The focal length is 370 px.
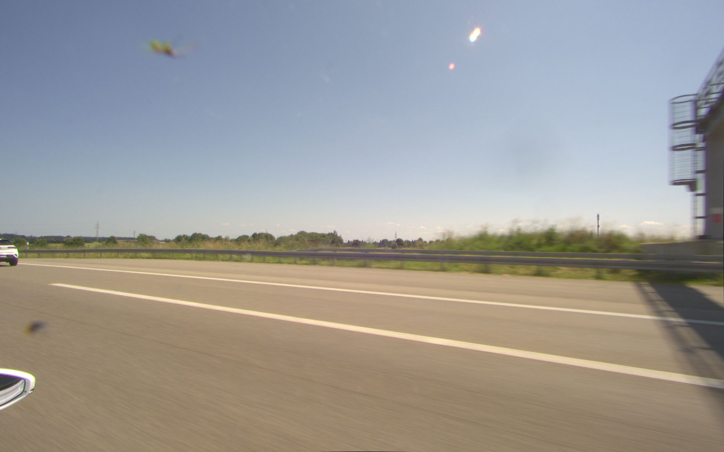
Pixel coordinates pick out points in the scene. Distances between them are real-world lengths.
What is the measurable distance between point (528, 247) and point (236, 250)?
20867mm

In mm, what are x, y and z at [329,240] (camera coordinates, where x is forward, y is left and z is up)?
(27728, 2488, -546)

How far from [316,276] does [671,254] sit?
1344 cm

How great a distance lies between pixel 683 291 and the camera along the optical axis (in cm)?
1051

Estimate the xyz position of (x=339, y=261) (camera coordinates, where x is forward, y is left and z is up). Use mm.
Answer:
(22646, 1380, -1676)

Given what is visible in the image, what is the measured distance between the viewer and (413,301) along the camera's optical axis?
877cm

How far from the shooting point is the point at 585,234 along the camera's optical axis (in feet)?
54.4

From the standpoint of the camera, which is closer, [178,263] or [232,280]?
[232,280]

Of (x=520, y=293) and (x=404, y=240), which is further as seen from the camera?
(x=404, y=240)

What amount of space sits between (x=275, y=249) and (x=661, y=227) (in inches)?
876

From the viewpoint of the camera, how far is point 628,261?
15.0 meters

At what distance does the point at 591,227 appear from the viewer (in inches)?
669

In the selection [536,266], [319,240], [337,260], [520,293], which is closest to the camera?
[520,293]

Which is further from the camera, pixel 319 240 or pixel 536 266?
pixel 319 240

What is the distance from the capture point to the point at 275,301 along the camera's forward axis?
28.6 feet

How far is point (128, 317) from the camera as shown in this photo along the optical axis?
698 centimetres

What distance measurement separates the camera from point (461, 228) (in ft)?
67.4

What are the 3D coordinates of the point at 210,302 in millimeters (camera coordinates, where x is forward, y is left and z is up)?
(8559, 3502, -1544)

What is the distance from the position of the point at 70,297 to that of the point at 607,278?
16.8m

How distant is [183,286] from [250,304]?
14.1 ft

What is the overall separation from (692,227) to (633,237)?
2114 mm

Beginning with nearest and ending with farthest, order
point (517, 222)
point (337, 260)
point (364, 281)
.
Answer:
1. point (364, 281)
2. point (517, 222)
3. point (337, 260)

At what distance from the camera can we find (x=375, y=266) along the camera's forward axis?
2063 cm
